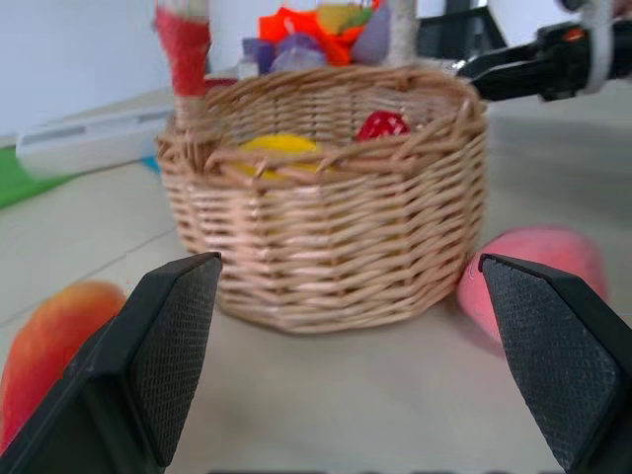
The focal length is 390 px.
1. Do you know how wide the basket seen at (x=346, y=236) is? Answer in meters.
I'd put it at 0.172 m.
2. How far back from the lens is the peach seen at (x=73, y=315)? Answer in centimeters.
About 17.6 cm from the camera.
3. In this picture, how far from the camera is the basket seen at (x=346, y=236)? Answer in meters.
Looks like 0.180 m.
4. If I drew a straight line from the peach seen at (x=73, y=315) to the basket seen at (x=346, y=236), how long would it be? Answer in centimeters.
I get 13.0 cm.
